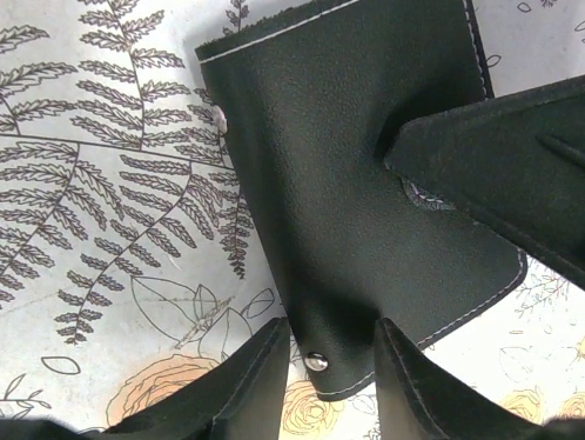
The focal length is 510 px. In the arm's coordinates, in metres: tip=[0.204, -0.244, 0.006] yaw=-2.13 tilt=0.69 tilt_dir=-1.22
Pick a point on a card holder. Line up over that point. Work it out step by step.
Card holder: at (355, 153)
Going straight down, the gripper lands at: (331, 327)
Gap right in the image: about 0.006 m
Gap up in the image: about 0.051 m
Image right, in the arm's axes = (cos(yaw), sin(yaw)) = (cos(-2.13), sin(-2.13)) = (-0.531, -0.848)
Image up, in the arm's axes = (-sin(yaw), cos(yaw)) = (0.848, -0.531)
Move = gap right * image right + gap up * image up = 0.006 * (-0.531, -0.848) + 0.051 * (0.848, -0.531) = (0.040, -0.032) m
New position = tip + move = (0.204, -0.244) + (0.040, -0.032) = (0.244, -0.276) m
Length of the move = sqrt(0.040^2 + (-0.032)^2) = 0.051 m
Lined up before the move (within 0.02 m)? 0.051 >= 0.02, so no
